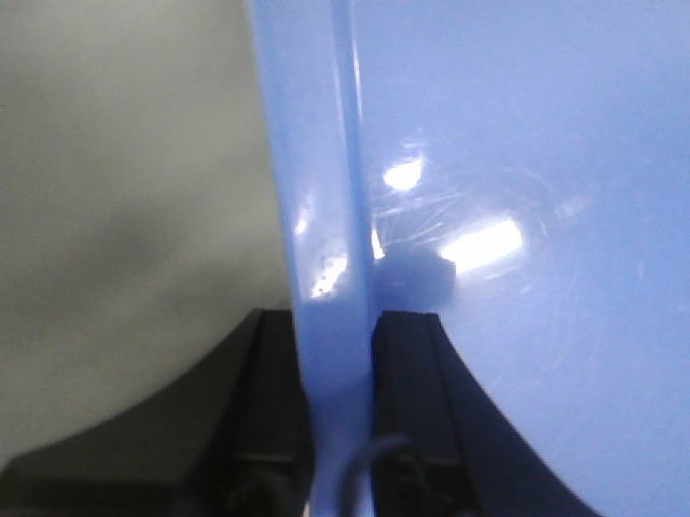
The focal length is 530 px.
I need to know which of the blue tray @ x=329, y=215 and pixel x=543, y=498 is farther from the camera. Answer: The blue tray @ x=329, y=215
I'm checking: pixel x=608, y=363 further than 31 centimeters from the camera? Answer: Nope
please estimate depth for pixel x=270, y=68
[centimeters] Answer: 8.5 centimeters
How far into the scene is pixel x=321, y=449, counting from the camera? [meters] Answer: 0.094 meters
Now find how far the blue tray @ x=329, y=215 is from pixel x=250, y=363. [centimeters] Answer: 2.9 centimeters
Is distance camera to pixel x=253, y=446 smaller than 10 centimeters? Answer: Yep
